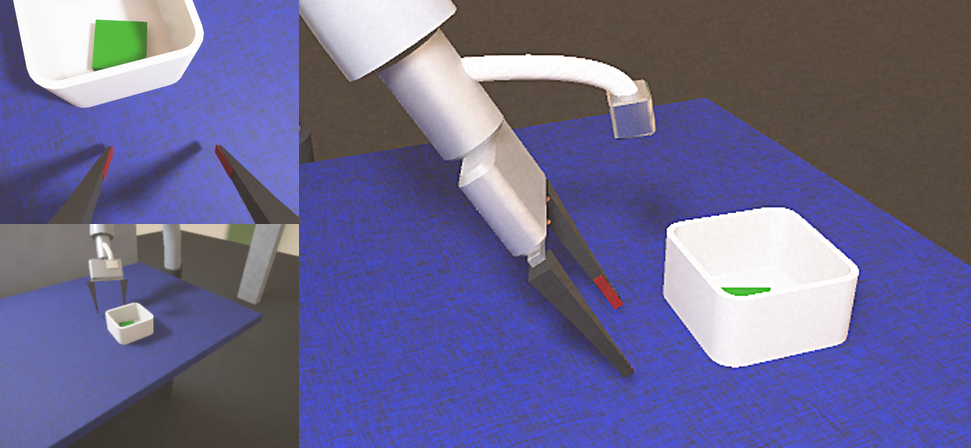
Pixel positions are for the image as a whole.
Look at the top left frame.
Prompt: hand lined up w/ the tile to within 2 inches?
Response: no

Prompt: For alignment with the bin, how should the TCP move across and up or down in its own frame (inches)? No need to be exact. Reply in plain English.
Response: To point right at the bin, I need to shift 3 inches to the left and 3 inches up.

Prompt: what is distance of the bin to the camera
Answer in inches. No need to be exact. Reply in plain English.
Response: The bin has a depth from the camera of 6 inches.

Prompt: Along the approach vector, what's the offset from the TCP to the tile (inches)? No need to be exact. Reply in plain English.
Response: In the gripper's forward direction, the gap from the tips to the tile measures 2 inches.

